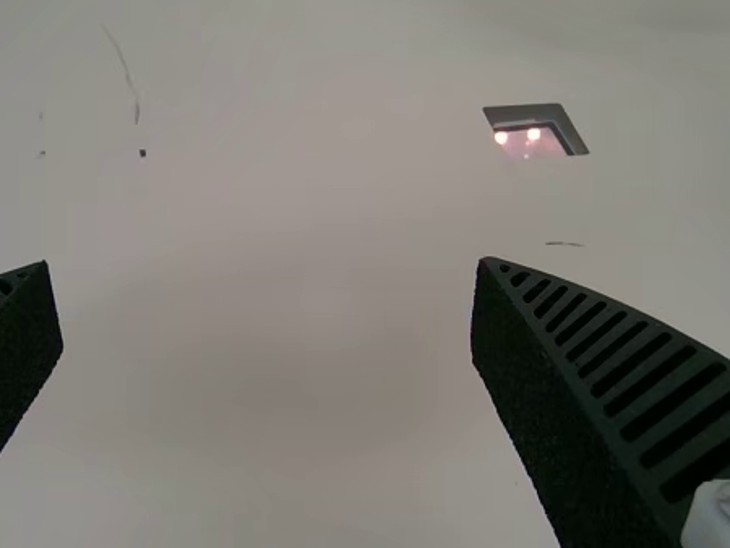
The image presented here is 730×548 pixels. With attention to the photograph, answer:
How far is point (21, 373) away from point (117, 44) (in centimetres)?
37.9

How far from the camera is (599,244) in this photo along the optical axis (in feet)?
1.30

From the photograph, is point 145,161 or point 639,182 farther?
point 639,182

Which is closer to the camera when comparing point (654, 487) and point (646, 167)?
point (654, 487)

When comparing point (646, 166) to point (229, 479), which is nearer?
point (229, 479)

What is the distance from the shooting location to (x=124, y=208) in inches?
13.68

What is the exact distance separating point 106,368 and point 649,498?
27.0 cm

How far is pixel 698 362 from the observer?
90 millimetres

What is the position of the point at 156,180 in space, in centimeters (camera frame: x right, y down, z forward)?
(-12.3, -5.5, 36.2)

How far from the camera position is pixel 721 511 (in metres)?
0.07

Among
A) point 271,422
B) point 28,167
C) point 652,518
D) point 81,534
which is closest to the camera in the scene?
point 652,518

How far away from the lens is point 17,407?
0.344ft

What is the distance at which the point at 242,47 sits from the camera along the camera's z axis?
17.43 inches

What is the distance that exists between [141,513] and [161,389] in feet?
0.19

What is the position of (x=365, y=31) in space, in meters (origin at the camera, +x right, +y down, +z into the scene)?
(0.000, -0.183, 0.477)

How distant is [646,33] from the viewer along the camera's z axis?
1.772 ft

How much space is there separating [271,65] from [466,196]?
0.542 feet

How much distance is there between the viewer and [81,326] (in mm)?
303

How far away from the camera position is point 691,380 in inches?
3.46

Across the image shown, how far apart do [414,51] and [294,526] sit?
1.140 feet

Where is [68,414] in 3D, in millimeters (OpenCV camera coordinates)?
(-136, 64, 279)

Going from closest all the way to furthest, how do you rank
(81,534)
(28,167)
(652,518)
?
(652,518), (81,534), (28,167)

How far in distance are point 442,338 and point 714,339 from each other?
0.516ft
